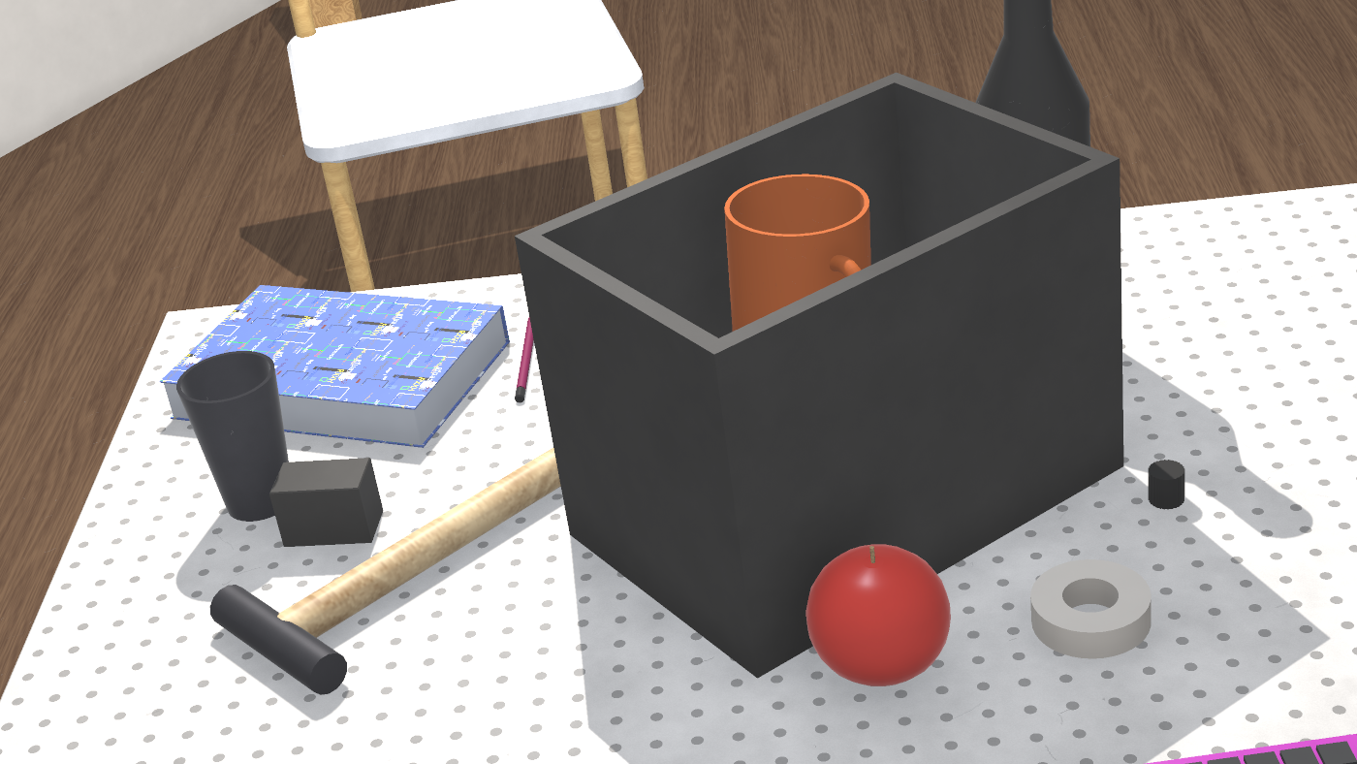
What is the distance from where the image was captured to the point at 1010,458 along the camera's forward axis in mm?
1263

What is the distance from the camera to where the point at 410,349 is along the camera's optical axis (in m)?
1.513

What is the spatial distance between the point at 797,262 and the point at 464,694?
0.321 meters

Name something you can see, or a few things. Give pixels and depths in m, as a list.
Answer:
- box (327, 502): 1.351 m

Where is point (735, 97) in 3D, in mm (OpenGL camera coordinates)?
(101, 505, -3677)

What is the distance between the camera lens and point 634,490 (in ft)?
4.055

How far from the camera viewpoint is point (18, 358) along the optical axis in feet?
10.420

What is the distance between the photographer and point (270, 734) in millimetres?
1211

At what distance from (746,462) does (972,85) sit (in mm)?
2571

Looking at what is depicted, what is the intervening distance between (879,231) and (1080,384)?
193 millimetres

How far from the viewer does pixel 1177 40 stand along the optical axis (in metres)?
3.652

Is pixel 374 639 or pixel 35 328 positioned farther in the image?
pixel 35 328

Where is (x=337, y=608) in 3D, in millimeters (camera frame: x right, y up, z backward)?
(-210, -140, -1279)

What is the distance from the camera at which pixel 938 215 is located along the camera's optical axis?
1.371 m

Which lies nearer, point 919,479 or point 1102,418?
point 919,479

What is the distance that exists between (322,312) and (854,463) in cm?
55.3

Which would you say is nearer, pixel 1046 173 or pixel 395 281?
pixel 1046 173

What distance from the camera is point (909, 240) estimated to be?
141.0 cm
